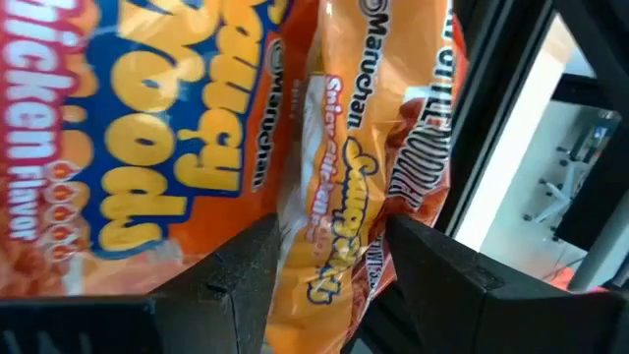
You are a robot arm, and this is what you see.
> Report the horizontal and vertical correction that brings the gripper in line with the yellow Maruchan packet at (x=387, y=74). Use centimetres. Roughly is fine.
Roughly 1 cm to the right and 5 cm up.
